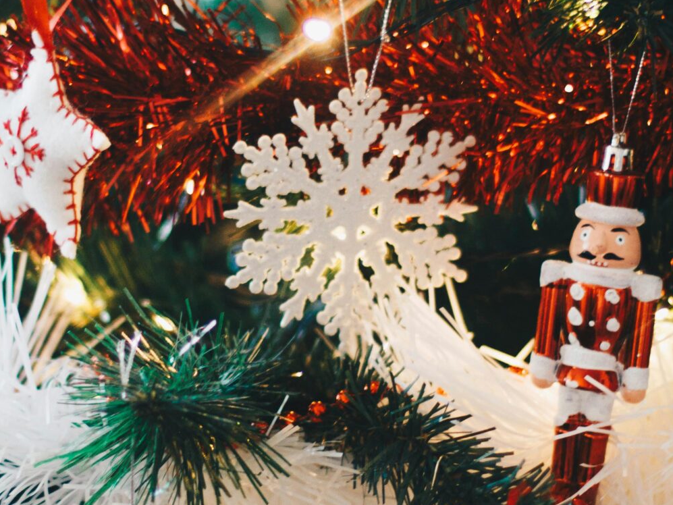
<question>From the camera, how far is the nutcracker ornament at (594, 327) in cm?</question>
<answer>61.2</answer>
<question>Depth of the white glittered snowflake at (348, 213) from the viewer in cm?</question>
<answer>65.7</answer>
<question>Work out how far the spot at pixel (384, 57) is from the camera's viewpoint. (Unit: cm)</question>
<answer>67.1</answer>
<question>How much distance separates the camera from the spot at pixel (305, 327) in cm?</question>
<answer>67.3</answer>
<question>How much distance lies between the nutcracker ornament at (594, 327) and the white glittered snowflake at (348, 213), point to point in cm?</question>
<answer>9.7</answer>
<question>What's the depth to the spot at pixel (29, 414) in cm?</question>
<answer>66.5</answer>
<question>What's the range from the camera to the spot at pixel (489, 40) in cm?</question>
<answer>65.8</answer>
<question>What's the as-the-crow-flies distance from the spot at pixel (29, 414) to the spot at pixel (489, 40) in cm?</question>
<answer>20.5</answer>
